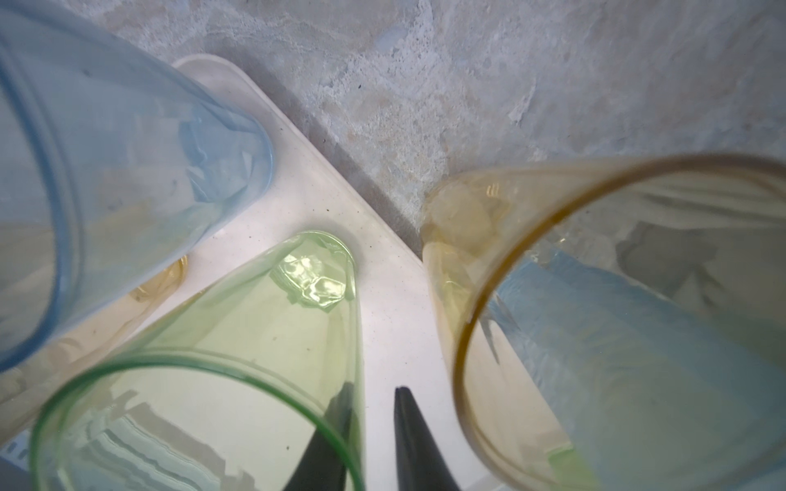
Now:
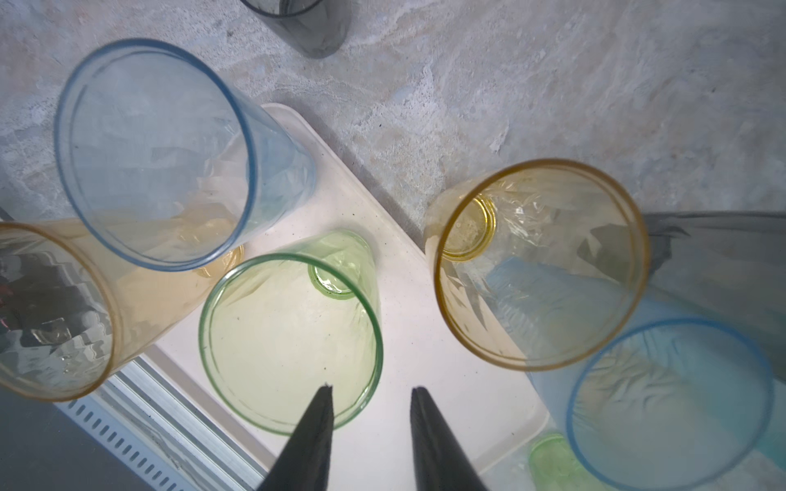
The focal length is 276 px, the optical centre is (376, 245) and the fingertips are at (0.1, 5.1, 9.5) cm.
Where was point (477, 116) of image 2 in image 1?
[493, 72]
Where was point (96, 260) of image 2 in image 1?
out of view
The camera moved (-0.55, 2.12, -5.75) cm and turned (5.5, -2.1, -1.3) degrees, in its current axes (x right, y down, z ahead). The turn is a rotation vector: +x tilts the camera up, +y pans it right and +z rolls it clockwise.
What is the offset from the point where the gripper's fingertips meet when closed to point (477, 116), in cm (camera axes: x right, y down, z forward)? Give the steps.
Match in image 1: (493, 72)
Lens distortion: small
Corrected for the turn = (493, 72) rotated by (-5.5, 2.1, 1.3) degrees = (502, 107)
Shift in x = 502 - 477 = 25 px
Pixels from centre = 502 - 376 = 126 px
Depth = (focal length · move right - pixels from centre · move ahead) / shift = (276 · (-0.55) - 126 · (-5.75)) / 25 = (-151.8 - (-724.5)) / 25 = 572.7 / 25 = 22.9 cm
Right of the camera ≈ 8.5 cm
Down from the camera ≈ -10.1 cm
From the fingertips = (right, down, depth) - fingertips = (8.5, -10.1, 22.9) - (0.1, 5.1, 9.5) = (8.4, -15.2, 13.4) cm
If I closed now, would that point be between the fingertips? no
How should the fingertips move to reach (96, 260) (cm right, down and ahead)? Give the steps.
Match in image 1: out of view, so can't triangulate
Depth by eye ≈ 12.6 cm
Right of the camera = (x - centre x) · depth / focal length = (96 - 376) · 12.6 / 276 = -12.8 cm
Down from the camera = (y - centre y) · depth / focal length = (260 - 245) · 12.6 / 276 = 0.7 cm
From the fingertips = (right, down, depth) - fingertips = (-12.8, 0.7, 12.6) - (0.1, 5.1, 9.5) = (-12.9, -4.4, 3.1) cm
If I closed now, would that point be between the fingertips? no
